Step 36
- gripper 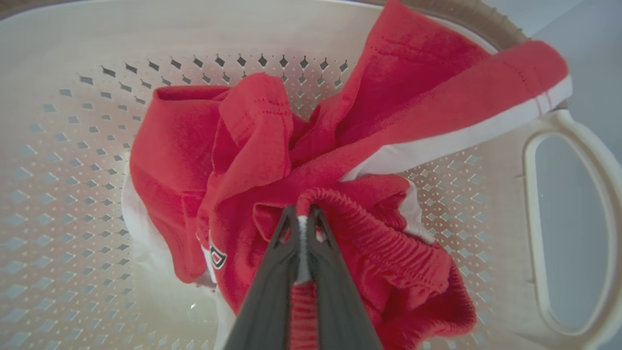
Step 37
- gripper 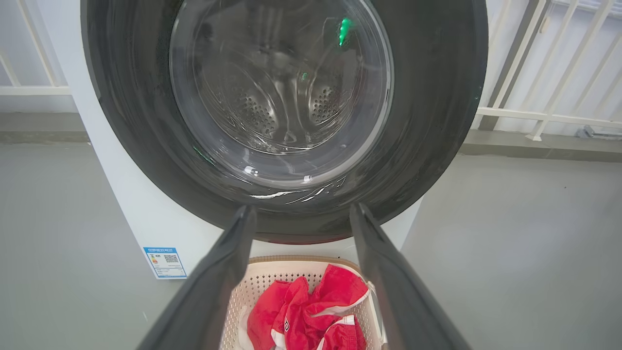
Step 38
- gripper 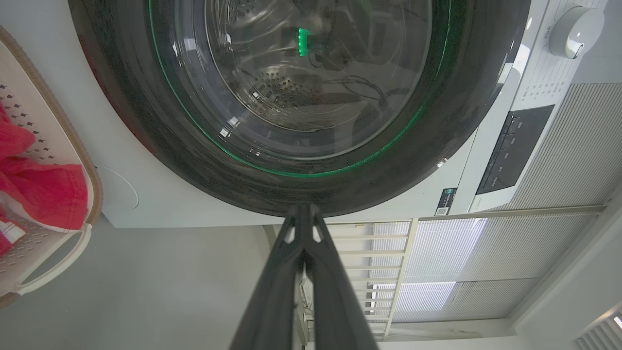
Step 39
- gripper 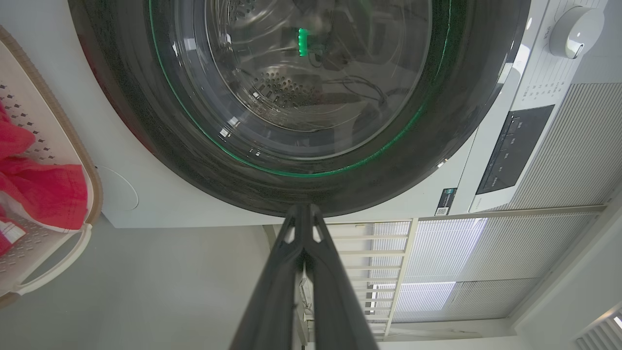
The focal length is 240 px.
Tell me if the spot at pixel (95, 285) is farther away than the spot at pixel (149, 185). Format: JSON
{"result": true}
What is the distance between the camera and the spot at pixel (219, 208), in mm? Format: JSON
{"result_mm": 425}
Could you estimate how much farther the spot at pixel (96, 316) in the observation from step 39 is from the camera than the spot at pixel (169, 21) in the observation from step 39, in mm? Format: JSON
{"result_mm": 217}
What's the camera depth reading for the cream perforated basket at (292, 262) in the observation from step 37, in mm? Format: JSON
{"result_mm": 520}
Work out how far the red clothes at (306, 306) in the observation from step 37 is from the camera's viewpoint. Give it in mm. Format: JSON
{"result_mm": 461}
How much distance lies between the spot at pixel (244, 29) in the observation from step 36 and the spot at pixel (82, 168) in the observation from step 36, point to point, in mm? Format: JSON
{"result_mm": 161}
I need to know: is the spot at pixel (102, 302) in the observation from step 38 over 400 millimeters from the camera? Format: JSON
{"result": true}
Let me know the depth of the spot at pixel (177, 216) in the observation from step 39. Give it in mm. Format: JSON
{"result_mm": 445}
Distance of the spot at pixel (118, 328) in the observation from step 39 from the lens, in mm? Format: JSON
{"result_mm": 539}
